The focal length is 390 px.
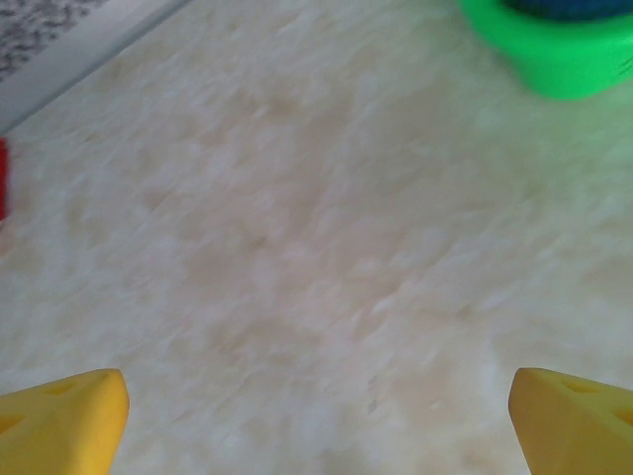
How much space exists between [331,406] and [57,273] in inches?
13.89

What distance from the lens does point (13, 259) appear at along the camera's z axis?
18.85 inches

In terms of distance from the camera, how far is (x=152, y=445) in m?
0.312

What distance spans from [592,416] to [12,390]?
519 millimetres

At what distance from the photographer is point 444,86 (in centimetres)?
29.2

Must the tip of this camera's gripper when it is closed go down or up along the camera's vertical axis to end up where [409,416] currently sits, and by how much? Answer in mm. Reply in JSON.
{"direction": "down", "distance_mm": 72}

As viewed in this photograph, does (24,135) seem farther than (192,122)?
Yes

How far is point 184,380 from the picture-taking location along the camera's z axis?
318 mm

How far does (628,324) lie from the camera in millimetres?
206

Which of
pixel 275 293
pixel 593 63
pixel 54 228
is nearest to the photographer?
pixel 593 63

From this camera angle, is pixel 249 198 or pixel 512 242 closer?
pixel 512 242

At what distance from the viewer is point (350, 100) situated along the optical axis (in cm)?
32.6

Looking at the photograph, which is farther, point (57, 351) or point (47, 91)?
point (47, 91)

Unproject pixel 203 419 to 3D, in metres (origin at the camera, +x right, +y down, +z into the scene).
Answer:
(-0.088, 0.137, 0.300)

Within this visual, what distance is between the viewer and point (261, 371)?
290 mm

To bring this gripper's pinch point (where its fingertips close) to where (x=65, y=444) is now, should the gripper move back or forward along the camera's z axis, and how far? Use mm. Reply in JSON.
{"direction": "back", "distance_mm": 21}

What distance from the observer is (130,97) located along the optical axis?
1.538 ft

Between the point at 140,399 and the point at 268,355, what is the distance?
13.1 cm

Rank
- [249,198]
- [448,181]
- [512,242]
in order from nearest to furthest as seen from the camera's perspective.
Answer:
[512,242], [448,181], [249,198]

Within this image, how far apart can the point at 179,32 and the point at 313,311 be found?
15.22 inches

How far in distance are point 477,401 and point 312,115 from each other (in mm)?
253

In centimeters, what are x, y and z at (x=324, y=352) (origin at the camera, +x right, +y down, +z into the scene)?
(0.6, 7.8, 27.3)

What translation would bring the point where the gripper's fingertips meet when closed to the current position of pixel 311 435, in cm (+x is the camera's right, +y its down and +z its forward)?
(-0.4, 9.6, 16.8)

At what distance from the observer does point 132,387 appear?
340 millimetres

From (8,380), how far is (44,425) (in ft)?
1.527

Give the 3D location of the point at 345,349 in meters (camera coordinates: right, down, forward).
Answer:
(0.020, 0.074, 0.268)

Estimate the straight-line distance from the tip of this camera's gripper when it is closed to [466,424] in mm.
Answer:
172
